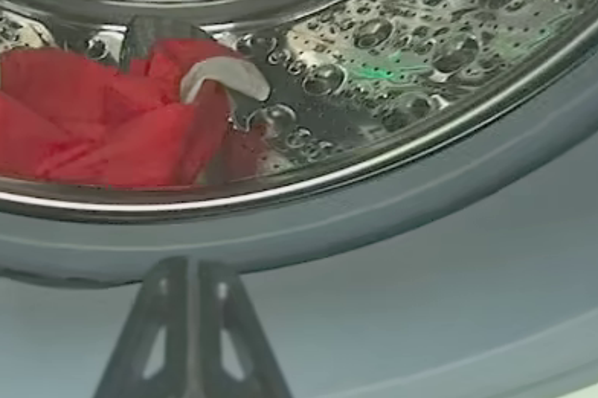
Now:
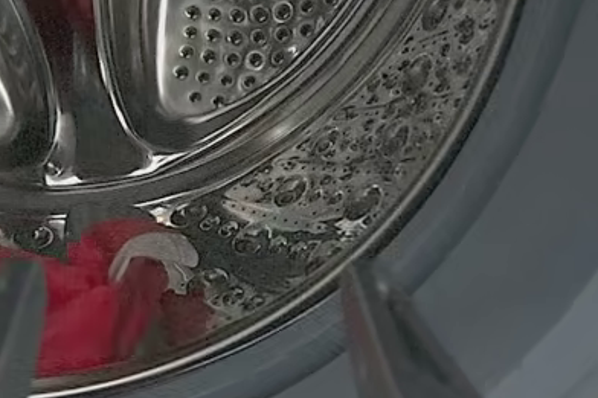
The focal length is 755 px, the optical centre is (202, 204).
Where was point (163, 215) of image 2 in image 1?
[229, 42]
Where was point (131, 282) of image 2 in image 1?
[202, 106]
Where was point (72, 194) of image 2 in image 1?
[130, 6]
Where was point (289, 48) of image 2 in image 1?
out of view
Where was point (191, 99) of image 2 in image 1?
out of view
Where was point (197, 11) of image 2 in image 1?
out of view
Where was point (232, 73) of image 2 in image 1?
out of view
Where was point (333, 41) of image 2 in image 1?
out of view
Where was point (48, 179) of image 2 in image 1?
out of view
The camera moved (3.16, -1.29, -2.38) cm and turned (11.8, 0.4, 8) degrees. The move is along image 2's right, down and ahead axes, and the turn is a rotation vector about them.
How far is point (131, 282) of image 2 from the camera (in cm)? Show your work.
In image 1: (202, 106)
Lens distortion: small
With the camera's turn undone = (202, 106) rotated by (-11.8, -0.4, -8) degrees = (194, 263)
Parallax in x = 194 − 131 = 63 px
Pixels from centre = 194 − 202 = -8 px
Depth = (focal length × move right − pixels from centre × move ahead) ÷ parallax = (755 × 3.16 − (-8) × (-2.38)) ÷ 63 = (2385.8 − 19.04) ÷ 63 = 2366.76 ÷ 63 = 37.6 cm
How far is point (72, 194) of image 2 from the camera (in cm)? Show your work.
In image 1: (130, 6)
Lens distortion: small
With the camera's turn undone = (130, 6) rotated by (-11.8, -0.4, -8) degrees = (112, 177)
Parallax in x = 112 − 72 = 40 px
Pixels from centre = 112 − 202 = -90 px
Depth = (focal length × move right − pixels from centre × move ahead) ÷ parallax = (755 × 3.16 − (-90) × (-2.38)) ÷ 40 = (2385.8 − 214.2) ÷ 40 = 2171.6 ÷ 40 = 54.3 cm
